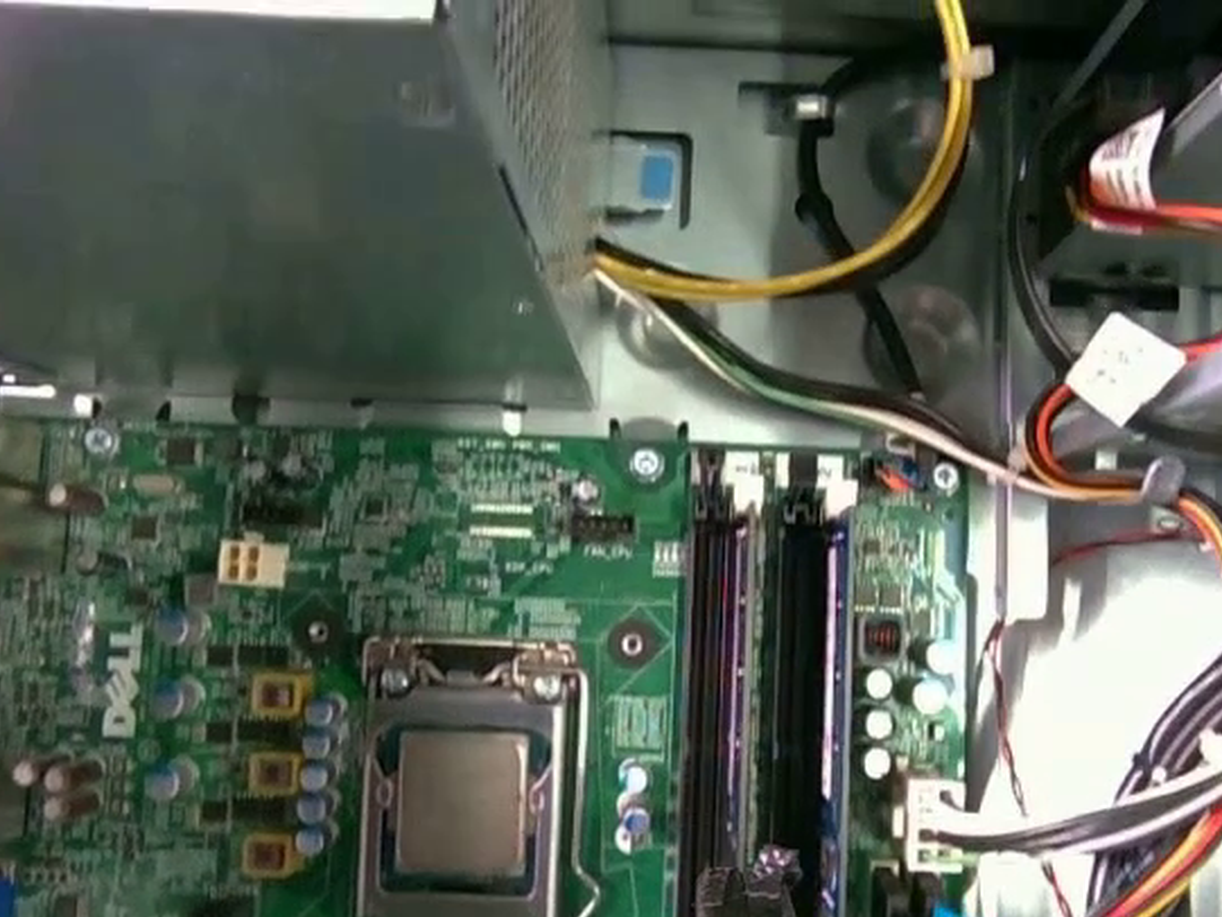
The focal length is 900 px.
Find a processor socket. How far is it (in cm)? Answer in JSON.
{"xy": [464, 802], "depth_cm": 20.5}
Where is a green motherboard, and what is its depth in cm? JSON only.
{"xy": [536, 568], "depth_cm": 21.5}
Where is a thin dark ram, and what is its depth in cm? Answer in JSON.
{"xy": [805, 676], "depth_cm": 20.6}
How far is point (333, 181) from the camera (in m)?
0.11
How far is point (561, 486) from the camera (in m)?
0.22
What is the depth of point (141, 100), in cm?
9.2
